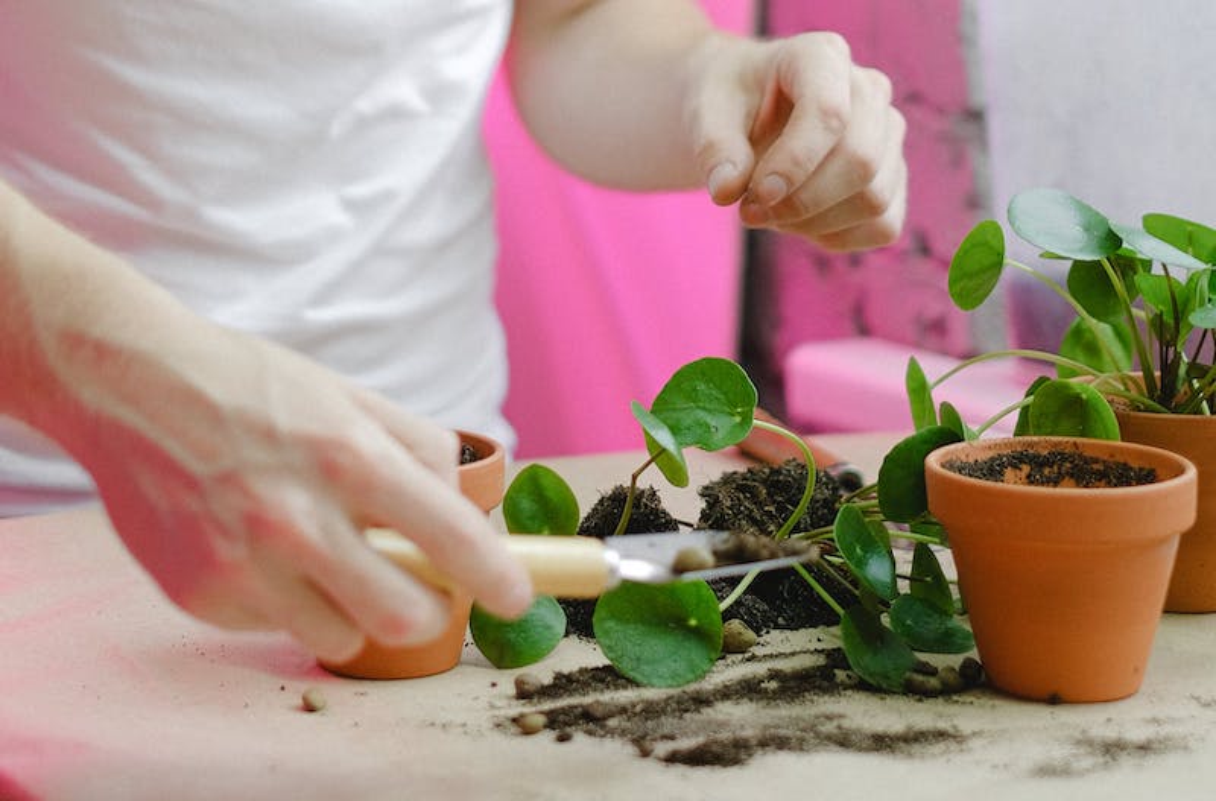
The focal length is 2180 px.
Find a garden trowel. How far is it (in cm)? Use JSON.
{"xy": [617, 557], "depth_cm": 80.9}
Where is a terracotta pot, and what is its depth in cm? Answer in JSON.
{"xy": [1063, 567], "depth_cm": 87.8}
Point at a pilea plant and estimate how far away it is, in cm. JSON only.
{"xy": [695, 610], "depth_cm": 91.4}
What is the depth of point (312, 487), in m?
0.769
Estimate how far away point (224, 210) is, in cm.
131.8
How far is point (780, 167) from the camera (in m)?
1.091
